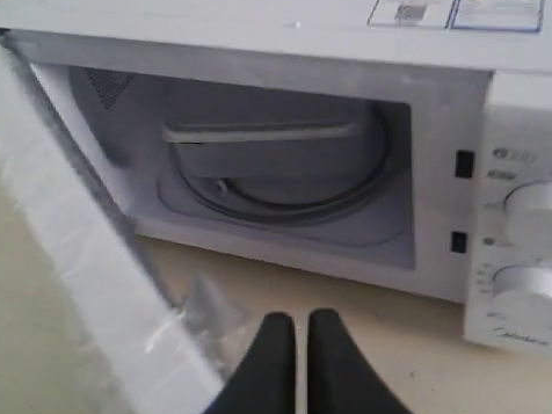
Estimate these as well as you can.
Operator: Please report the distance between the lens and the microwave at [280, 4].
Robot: 13.7 inches
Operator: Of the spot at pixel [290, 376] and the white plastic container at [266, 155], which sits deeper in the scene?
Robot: the white plastic container at [266, 155]
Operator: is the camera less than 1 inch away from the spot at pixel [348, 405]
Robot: no
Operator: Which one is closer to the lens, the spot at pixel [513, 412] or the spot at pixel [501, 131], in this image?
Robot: the spot at pixel [501, 131]
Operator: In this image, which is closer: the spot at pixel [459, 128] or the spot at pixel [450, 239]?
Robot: the spot at pixel [459, 128]
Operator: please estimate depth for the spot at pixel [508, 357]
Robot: 17.3 inches
